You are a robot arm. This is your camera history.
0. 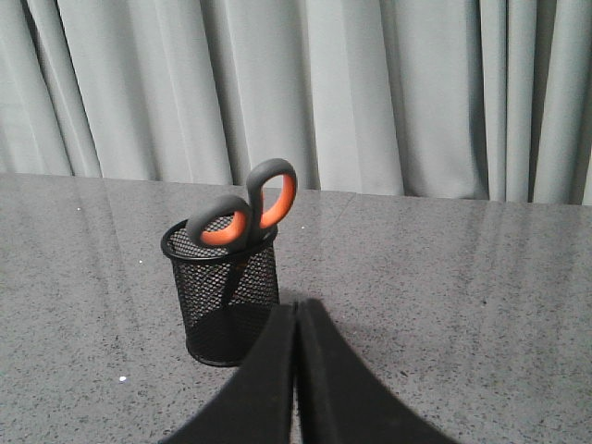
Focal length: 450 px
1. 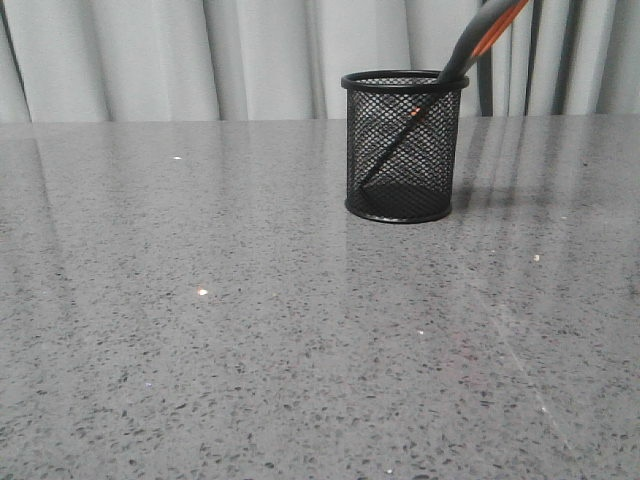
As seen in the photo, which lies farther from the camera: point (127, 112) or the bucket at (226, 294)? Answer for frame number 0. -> point (127, 112)
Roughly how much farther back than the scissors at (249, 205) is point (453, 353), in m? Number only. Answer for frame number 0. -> 0.058
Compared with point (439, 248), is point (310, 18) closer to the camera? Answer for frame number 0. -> nope
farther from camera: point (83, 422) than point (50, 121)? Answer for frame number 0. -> nope
